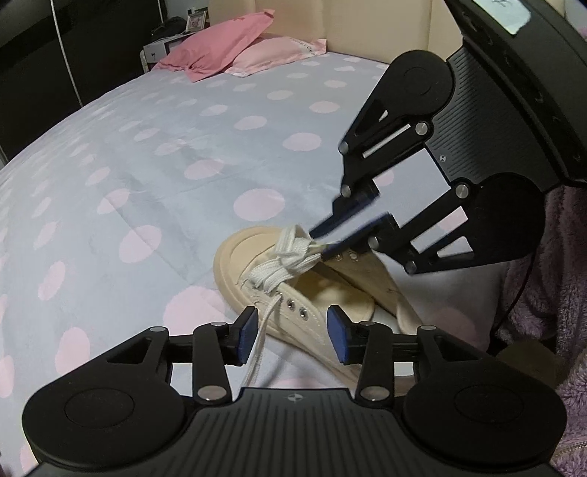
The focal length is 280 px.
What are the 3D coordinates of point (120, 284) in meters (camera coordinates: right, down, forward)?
(-0.228, 0.059, 0.312)

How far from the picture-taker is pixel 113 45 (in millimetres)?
1471

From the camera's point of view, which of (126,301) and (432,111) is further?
(126,301)

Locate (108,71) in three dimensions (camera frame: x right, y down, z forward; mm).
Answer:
(-1507, -1383, 1582)

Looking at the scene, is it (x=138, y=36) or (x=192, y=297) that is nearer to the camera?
(x=192, y=297)

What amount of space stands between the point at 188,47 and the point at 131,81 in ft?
1.38

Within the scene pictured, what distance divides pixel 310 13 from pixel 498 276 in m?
1.26

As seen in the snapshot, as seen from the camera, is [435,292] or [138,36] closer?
[435,292]

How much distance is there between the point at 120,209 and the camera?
1.359ft

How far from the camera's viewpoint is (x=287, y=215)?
0.38 m

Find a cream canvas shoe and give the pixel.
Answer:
(293, 288)

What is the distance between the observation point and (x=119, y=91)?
1.06m

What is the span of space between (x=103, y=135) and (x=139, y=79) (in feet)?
2.45

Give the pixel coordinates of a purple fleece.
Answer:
(560, 277)

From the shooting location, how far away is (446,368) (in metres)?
0.06

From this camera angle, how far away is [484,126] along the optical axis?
104 millimetres

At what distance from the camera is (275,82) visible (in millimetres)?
764

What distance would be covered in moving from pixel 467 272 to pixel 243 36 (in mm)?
1141

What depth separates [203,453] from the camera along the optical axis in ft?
0.13
